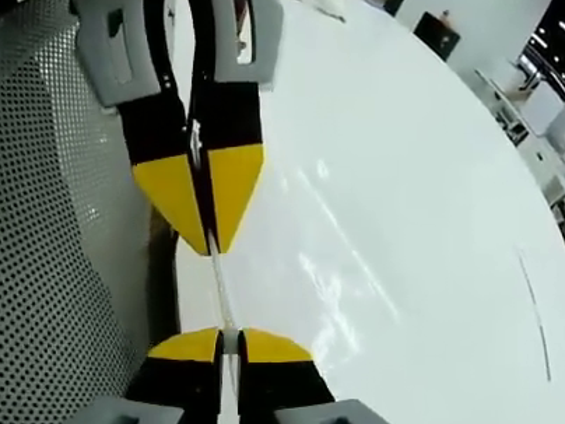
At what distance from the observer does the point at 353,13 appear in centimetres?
93.2

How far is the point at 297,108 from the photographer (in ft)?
1.180

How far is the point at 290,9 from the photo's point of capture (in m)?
0.642

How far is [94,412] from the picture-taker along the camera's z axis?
4.3 cm

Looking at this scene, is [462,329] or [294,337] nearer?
[294,337]

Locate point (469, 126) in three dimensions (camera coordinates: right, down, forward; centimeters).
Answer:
(53.0, -21.5, 67.6)

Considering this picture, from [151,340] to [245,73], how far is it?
0.548 ft

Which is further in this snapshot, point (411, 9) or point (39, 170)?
point (411, 9)

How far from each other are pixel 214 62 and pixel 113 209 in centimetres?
13.9

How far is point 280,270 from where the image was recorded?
0.228 m

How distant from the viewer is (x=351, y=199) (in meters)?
0.305

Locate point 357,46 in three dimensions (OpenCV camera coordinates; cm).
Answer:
(20.4, -40.0, 63.9)

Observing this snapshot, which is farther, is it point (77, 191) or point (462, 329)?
point (462, 329)

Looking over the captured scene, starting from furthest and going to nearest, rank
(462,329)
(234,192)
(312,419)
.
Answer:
(462,329), (234,192), (312,419)

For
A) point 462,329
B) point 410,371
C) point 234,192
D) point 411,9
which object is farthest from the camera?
point 411,9

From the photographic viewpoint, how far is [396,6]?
8.288 feet

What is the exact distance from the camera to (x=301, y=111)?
360mm

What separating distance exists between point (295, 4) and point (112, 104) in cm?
82.7

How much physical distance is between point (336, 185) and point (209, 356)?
0.812 ft

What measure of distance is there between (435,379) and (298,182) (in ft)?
0.807

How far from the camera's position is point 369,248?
279 millimetres

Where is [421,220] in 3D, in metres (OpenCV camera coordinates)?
(0.174, 0.013, 0.339)

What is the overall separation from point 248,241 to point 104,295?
117 mm
